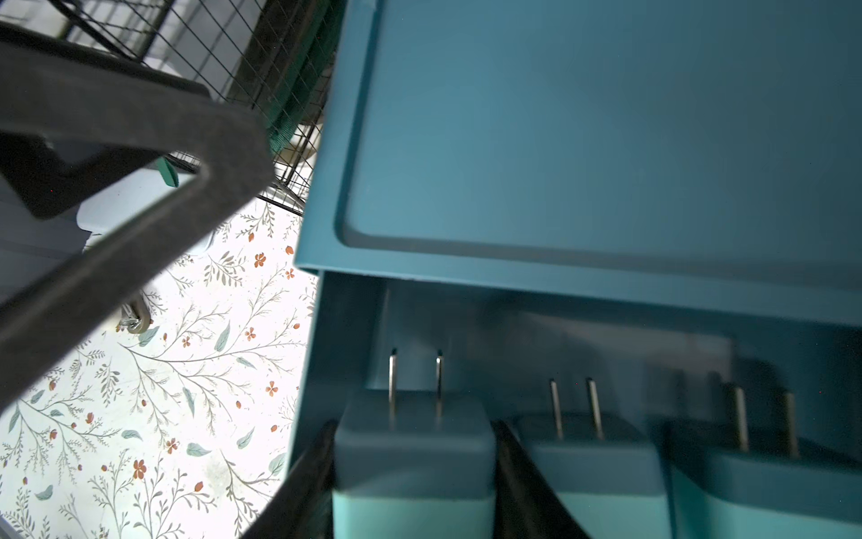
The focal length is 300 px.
Robot, is the teal plug under 12 mm from your finger tips? Answer yes or no. no
